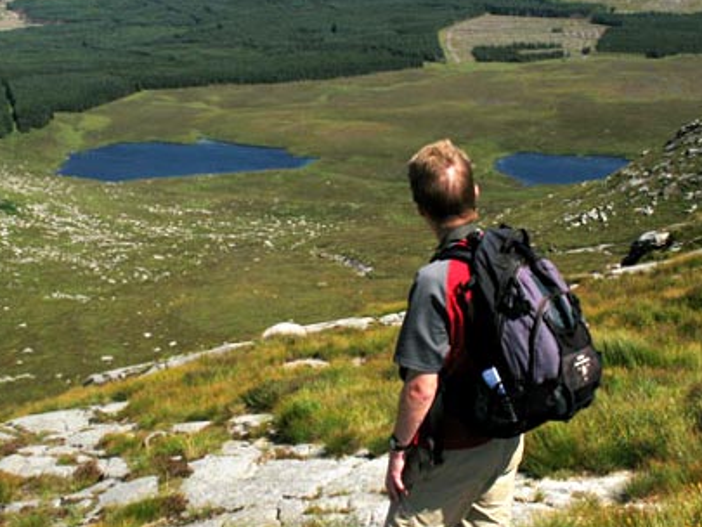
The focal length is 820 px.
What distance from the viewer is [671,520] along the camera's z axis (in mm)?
7912

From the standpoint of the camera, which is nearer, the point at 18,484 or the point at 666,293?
the point at 18,484

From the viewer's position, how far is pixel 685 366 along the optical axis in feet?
47.1

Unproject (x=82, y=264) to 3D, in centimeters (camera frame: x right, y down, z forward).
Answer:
(-2613, 10, 7862)

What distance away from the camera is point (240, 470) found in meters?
14.3

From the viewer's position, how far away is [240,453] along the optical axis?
15259mm

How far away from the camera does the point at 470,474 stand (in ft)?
22.3

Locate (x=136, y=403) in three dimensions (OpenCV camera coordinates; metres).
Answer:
(-5.77, 3.74, 21.92)

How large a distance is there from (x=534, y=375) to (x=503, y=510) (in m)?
1.54

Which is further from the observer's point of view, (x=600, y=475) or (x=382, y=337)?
(x=382, y=337)

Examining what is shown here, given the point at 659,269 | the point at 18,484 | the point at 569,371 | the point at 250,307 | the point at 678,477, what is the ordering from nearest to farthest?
the point at 569,371
the point at 678,477
the point at 18,484
the point at 659,269
the point at 250,307

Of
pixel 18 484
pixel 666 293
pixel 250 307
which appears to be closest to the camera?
pixel 18 484

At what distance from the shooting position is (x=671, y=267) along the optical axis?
26.1 metres

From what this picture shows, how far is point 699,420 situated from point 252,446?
318 inches

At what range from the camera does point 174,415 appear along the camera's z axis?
19905 mm

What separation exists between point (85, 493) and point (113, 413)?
6.97 meters

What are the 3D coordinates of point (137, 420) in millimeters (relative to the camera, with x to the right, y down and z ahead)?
(-5402, 3968, 20698)

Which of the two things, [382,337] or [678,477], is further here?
[382,337]

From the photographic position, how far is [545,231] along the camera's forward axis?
68.6 m

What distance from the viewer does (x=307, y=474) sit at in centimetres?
1333

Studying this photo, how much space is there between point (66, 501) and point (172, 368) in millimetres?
11806

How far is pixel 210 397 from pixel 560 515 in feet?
40.5

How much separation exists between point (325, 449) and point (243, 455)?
5.58ft
